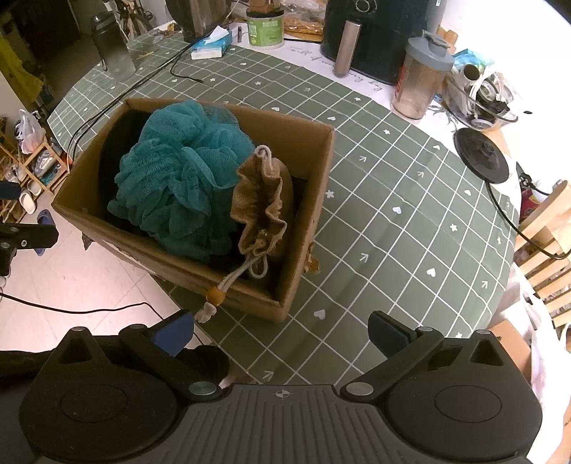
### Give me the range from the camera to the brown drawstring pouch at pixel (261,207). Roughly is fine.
~0.17 m.

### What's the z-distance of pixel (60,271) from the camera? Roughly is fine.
~1.05 m.

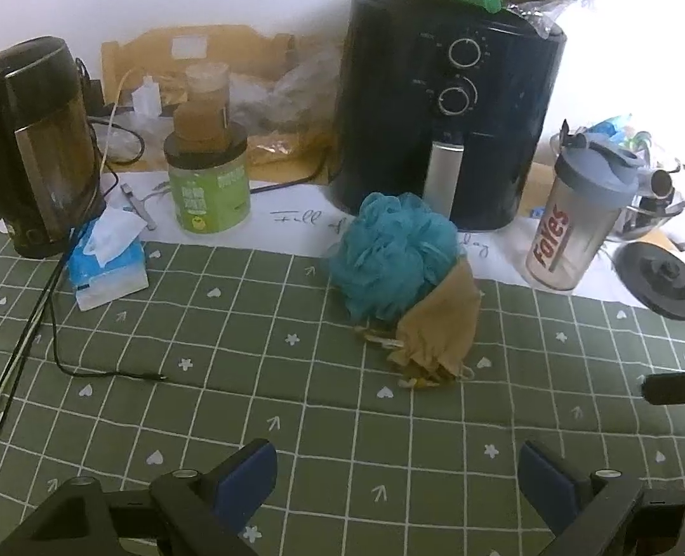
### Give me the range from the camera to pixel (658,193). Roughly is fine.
~0.42 m.

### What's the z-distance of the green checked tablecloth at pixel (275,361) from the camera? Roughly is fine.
~0.42 m.

